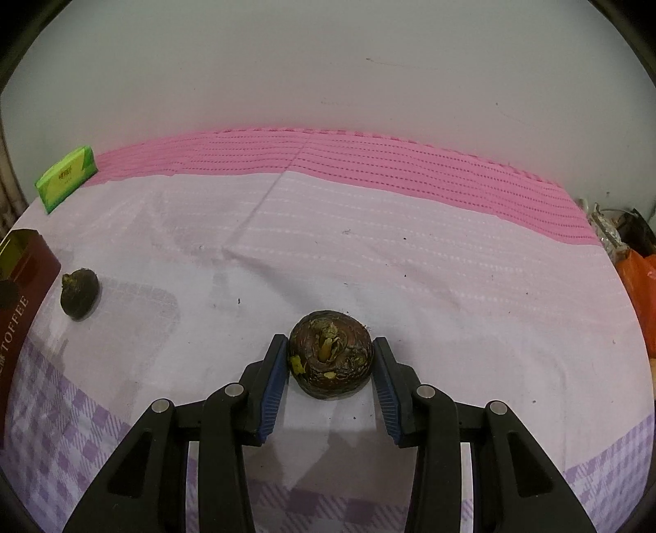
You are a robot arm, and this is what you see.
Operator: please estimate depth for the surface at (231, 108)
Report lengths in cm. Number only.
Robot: 31.5
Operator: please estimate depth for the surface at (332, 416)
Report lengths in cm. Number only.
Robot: 10.5
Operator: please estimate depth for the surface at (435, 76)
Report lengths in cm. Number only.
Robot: 24.5
